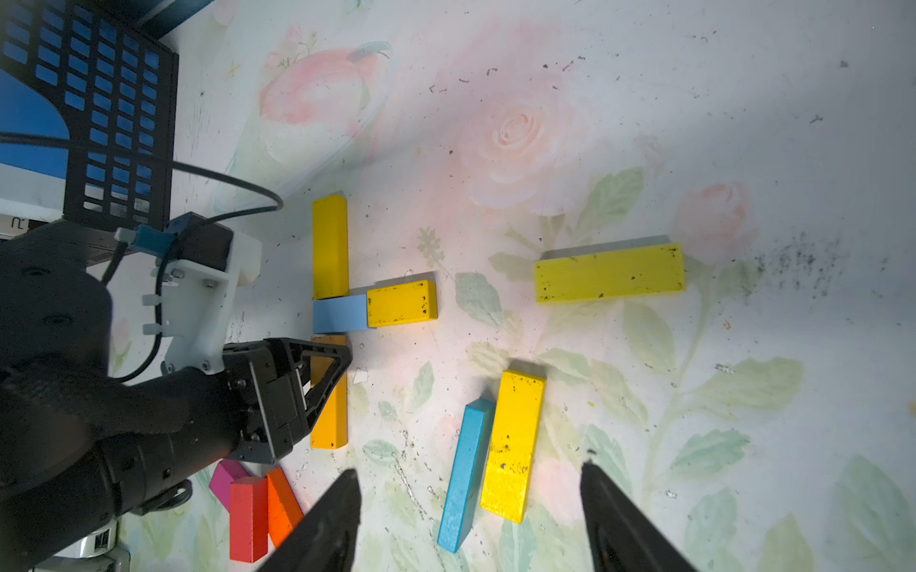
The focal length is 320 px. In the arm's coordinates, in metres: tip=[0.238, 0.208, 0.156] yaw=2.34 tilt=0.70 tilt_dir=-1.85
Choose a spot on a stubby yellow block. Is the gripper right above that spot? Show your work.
Stubby yellow block: pixel (520, 400)
Spot straight below the gripper: (537, 401)
Error right in the picture ~ -0.011 m
Error up in the picture ~ 0.000 m
Picture right, in the arm's axes = (cos(yaw), sin(yaw)) = (cos(2.34), sin(2.34)) = (-0.696, 0.718)
Picture up, in the arm's axes = (-sin(yaw), cos(yaw)) = (-0.718, -0.696)
Move = error right * picture right + error up * picture up = -0.011 * (-0.696, 0.718) + 0.000 * (-0.718, -0.696) = (0.008, -0.008) m
Goal = tip + move = (0.238, 0.208) + (0.008, -0.008) = (0.246, 0.200) m
Distance to move = sqrt(0.008**2 + (-0.008)**2) = 0.011 m
Lined up (within 0.02 m)? 0.011 < 0.02, so yes
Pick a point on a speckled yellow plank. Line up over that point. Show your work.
Speckled yellow plank: pixel (399, 304)
Spot straight below the gripper: (537, 401)
Error right in the picture ~ -0.109 m
Error up in the picture ~ 0.063 m
Picture right, in the arm's axes = (cos(yaw), sin(yaw)) = (cos(2.34), sin(2.34)) = (-0.696, 0.718)
Picture up, in the arm's axes = (-sin(yaw), cos(yaw)) = (-0.718, -0.696)
Move = error right * picture right + error up * picture up = -0.109 * (-0.696, 0.718) + 0.063 * (-0.718, -0.696) = (0.031, -0.122) m
Goal = tip + move = (0.238, 0.208) + (0.031, -0.122) = (0.269, 0.086) m
Distance to move = sqrt(0.031**2 + (-0.122)**2) = 0.126 m
Already lined up (within 0.02 m)? 0.126 >= 0.02, so no
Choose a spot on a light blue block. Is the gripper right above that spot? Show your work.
Light blue block: pixel (338, 314)
Spot straight below the gripper: (537, 401)
Error right in the picture ~ -0.171 m
Error up in the picture ~ 0.057 m
Picture right, in the arm's axes = (cos(yaw), sin(yaw)) = (cos(2.34), sin(2.34)) = (-0.696, 0.718)
Picture up, in the arm's axes = (-sin(yaw), cos(yaw)) = (-0.718, -0.696)
Move = error right * picture right + error up * picture up = -0.171 * (-0.696, 0.718) + 0.057 * (-0.718, -0.696) = (0.078, -0.162) m
Goal = tip + move = (0.238, 0.208) + (0.078, -0.162) = (0.316, 0.046) m
Distance to move = sqrt(0.078**2 + (-0.162)**2) = 0.180 m
Lined up (within 0.02 m)? 0.180 >= 0.02, so no
